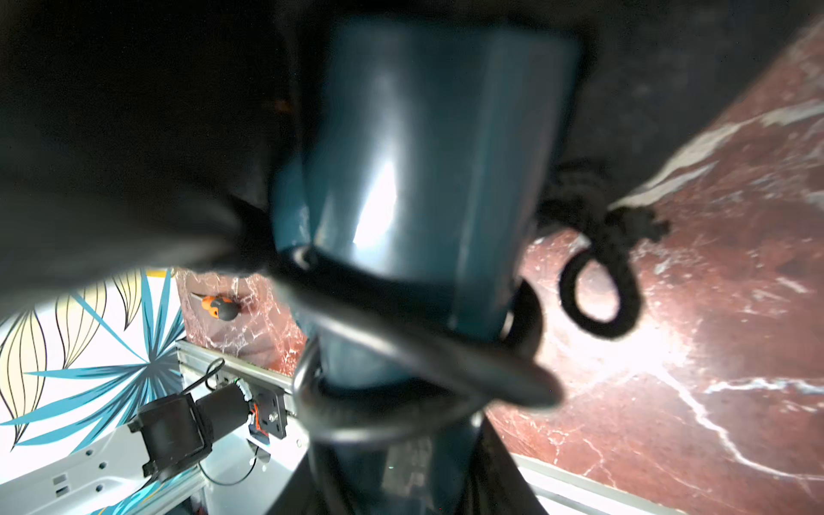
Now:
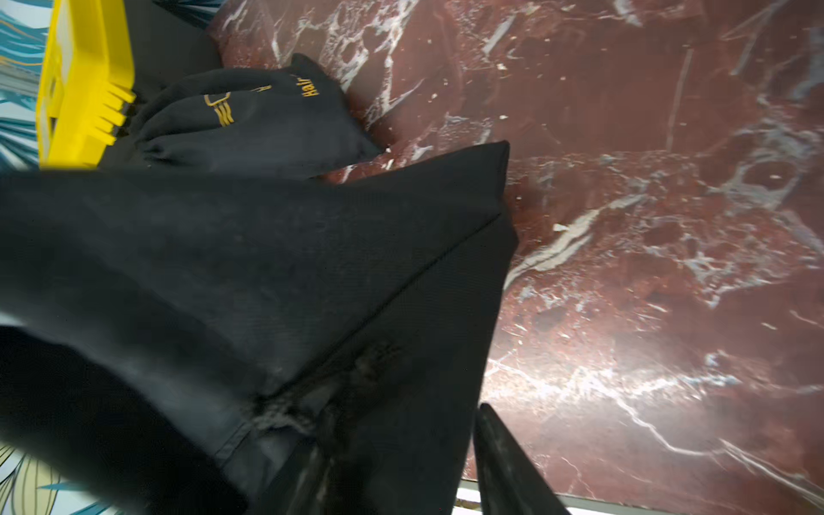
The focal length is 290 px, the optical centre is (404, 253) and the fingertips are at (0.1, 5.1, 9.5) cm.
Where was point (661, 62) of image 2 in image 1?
out of view
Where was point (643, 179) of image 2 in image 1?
out of view
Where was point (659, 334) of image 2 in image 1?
[781, 322]
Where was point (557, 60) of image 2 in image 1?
out of view
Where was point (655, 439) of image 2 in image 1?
[722, 446]
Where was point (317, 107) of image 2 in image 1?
out of view
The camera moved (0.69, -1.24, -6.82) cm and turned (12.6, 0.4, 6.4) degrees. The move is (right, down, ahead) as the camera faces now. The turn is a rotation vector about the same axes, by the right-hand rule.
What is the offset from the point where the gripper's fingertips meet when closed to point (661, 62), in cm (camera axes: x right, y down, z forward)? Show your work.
Same point in image 1: out of view, so can't triangulate
Depth: about 19.5 cm
Right of the camera: about 17.4 cm
Down from the camera: about -12.0 cm
From the fingertips = (right, down, depth) - fingertips = (17.4, -12.0, 19.5) - (0.1, 5.1, 9.5) = (17.3, -17.1, 10.0) cm
Between the fingers? no
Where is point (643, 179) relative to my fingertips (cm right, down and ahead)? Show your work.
Same point in image 1: out of view, so can't triangulate
Depth: about 20.3 cm
Right of the camera: about 16.8 cm
Down from the camera: about -4.9 cm
From the fingertips = (right, down, depth) - fingertips = (16.8, -4.9, 20.3) - (0.1, 5.1, 9.5) = (16.7, -10.0, 10.8) cm
Between the fingers? no
